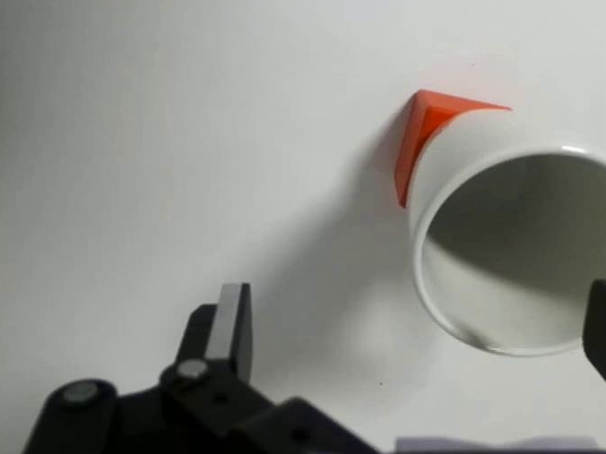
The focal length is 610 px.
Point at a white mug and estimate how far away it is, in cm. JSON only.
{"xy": [532, 213], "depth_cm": 27.6}
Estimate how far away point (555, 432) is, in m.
0.39
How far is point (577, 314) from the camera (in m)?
0.20
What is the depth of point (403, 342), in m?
0.38
